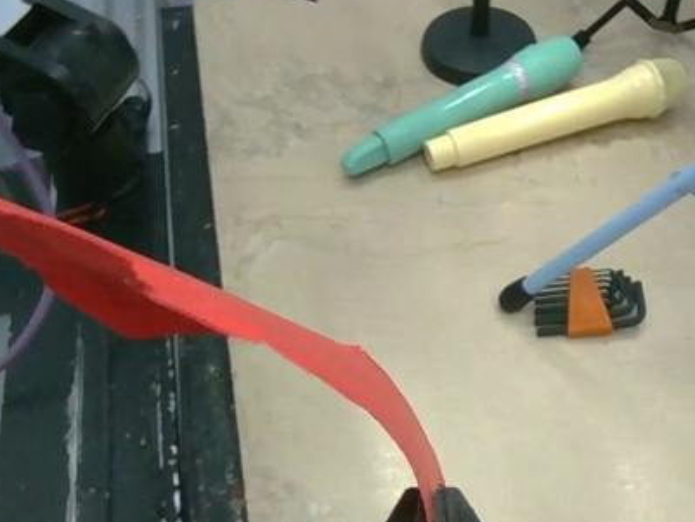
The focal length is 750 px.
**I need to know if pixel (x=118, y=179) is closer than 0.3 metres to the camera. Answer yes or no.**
No

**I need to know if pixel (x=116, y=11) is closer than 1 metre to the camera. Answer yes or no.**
Yes

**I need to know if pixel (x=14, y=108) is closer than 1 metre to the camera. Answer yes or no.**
Yes

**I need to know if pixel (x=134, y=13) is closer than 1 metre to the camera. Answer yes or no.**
Yes

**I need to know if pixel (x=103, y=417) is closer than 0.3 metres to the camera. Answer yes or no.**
No

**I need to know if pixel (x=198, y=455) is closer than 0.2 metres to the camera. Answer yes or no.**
No

